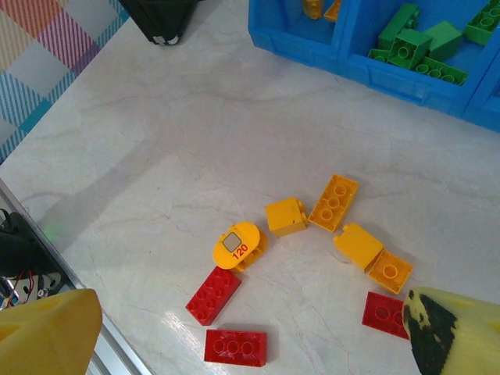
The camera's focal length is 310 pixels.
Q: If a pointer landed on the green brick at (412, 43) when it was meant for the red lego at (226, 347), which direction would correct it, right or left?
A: Left
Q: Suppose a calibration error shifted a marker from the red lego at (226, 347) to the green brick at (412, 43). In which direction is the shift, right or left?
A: Right
